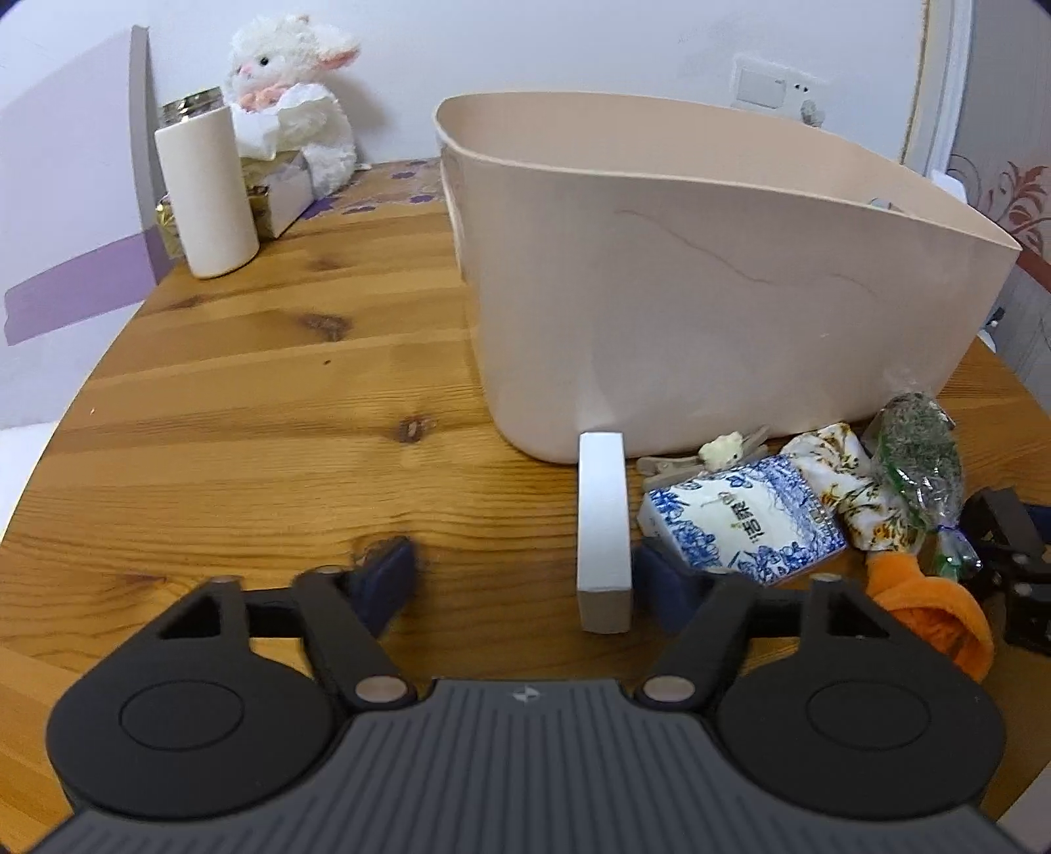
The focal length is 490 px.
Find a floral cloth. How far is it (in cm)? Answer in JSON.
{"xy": [848, 485], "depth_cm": 15.9}
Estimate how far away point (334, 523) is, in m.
0.17
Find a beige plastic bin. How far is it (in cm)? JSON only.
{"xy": [690, 282], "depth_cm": 13.2}
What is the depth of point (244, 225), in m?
0.32
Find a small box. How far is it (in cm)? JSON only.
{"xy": [279, 190], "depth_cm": 36.1}
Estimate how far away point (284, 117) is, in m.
0.36
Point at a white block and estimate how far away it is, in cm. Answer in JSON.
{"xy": [603, 526], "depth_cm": 13.8}
